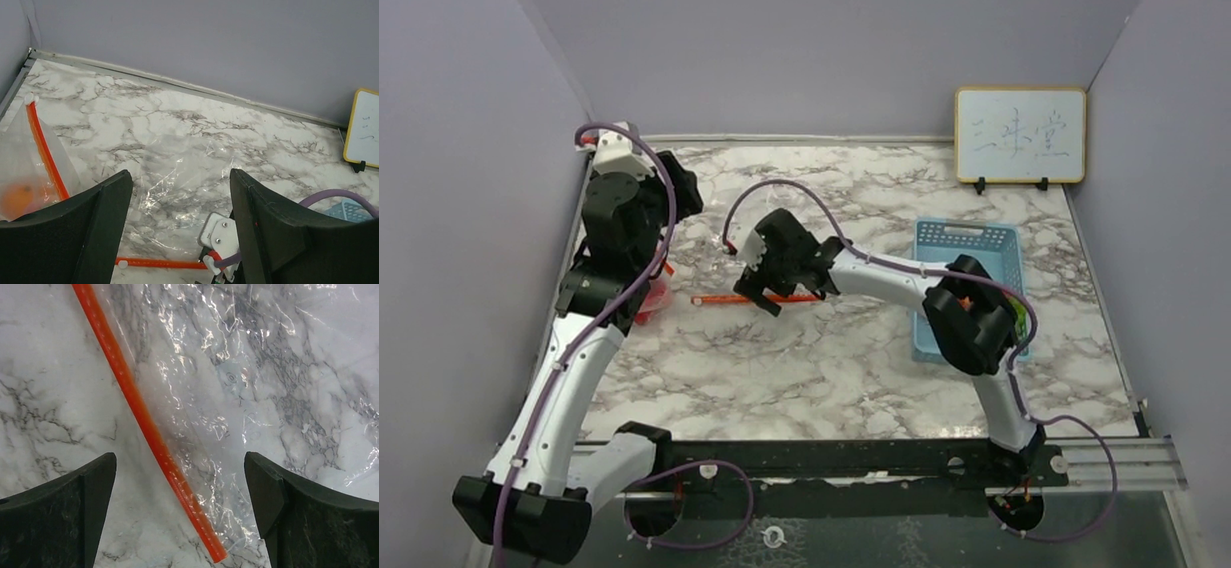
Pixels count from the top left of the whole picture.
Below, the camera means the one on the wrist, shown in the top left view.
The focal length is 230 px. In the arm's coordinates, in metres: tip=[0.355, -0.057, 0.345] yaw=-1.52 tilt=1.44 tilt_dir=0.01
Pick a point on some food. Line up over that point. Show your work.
Food: pixel (20, 198)
Where the gripper would land: (133, 249)
Gap right in the image ≈ -0.203 m
Gap up in the image ≈ 0.073 m
Image right, in the arm's axes = (cos(yaw), sin(yaw)) = (cos(-1.52), sin(-1.52)) = (0.051, -0.999)
Image up, in the arm's axes = (-sin(yaw), cos(yaw)) = (0.999, 0.051)
Move = gap right × image right + gap up × image up = -0.203 × (0.051, -0.999) + 0.073 × (0.999, 0.051) = (0.063, 0.207) m
Target = tip + move = (0.355, -0.057) + (0.063, 0.207) = (0.418, 0.150) m
Distance to move = √(0.063² + 0.207²) = 0.216 m
Already lined up (within 0.02 m)? 0.216 ≥ 0.02, so no
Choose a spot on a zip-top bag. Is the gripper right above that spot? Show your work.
Zip-top bag: pixel (195, 156)
Where the gripper would land: (133, 249)
Gap right in the image ≈ 0.119 m
Gap up in the image ≈ 0.207 m
Image right, in the arm's axes = (cos(yaw), sin(yaw)) = (cos(-1.52), sin(-1.52)) = (0.051, -0.999)
Image up, in the arm's axes = (-sin(yaw), cos(yaw)) = (0.999, 0.051)
Move = gap right × image right + gap up × image up = 0.119 × (0.051, -0.999) + 0.207 × (0.999, 0.051) = (0.213, -0.108) m
Target = tip + move = (0.355, -0.057) + (0.213, -0.108) = (0.568, -0.165) m
Distance to move = √(0.213² + (-0.108)²) = 0.239 m
Lined up (within 0.02 m)? 0.239 ≥ 0.02, so no
